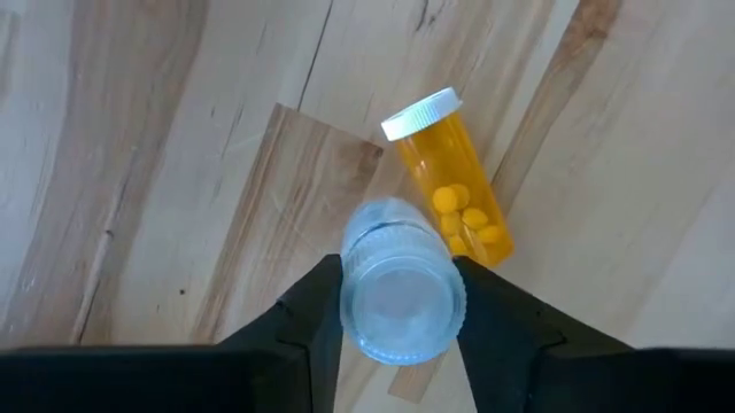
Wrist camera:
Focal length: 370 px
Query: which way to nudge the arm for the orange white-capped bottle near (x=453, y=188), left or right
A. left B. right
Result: B
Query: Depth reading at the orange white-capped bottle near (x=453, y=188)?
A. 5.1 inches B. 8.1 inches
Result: A
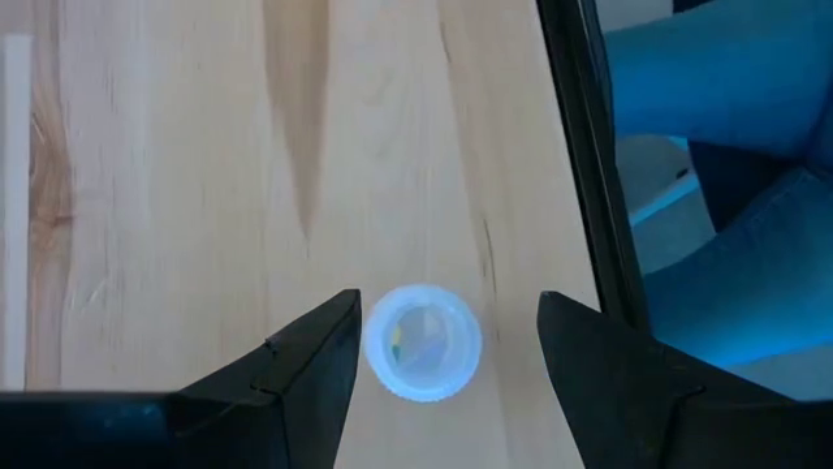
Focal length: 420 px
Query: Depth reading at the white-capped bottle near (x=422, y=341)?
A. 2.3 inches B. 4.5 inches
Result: B
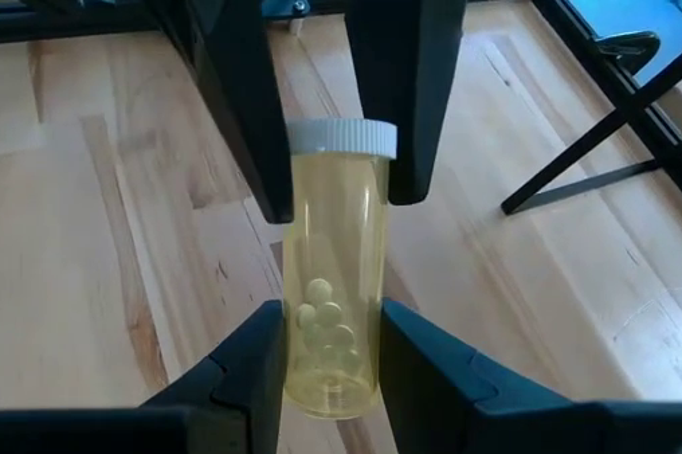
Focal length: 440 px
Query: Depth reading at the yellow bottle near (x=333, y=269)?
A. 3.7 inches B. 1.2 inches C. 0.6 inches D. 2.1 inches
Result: A
